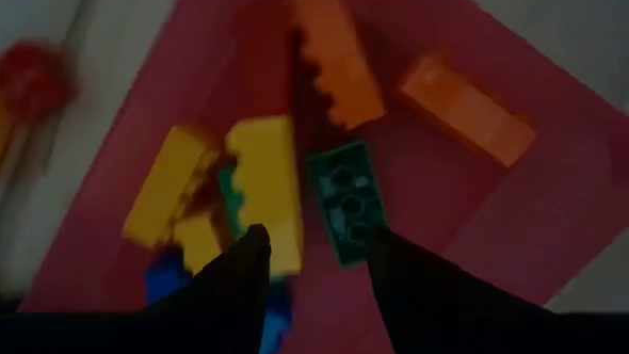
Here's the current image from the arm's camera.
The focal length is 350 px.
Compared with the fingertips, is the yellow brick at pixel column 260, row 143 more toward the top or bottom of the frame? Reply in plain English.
The yellow brick at pixel column 260, row 143 is closer to the top edge than the fingertips.

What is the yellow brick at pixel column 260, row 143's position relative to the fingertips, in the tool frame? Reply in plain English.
The fingertips need to go 2.2 centimetres to the left, 2.3 centimetres up and 4.0 centimetres forward.

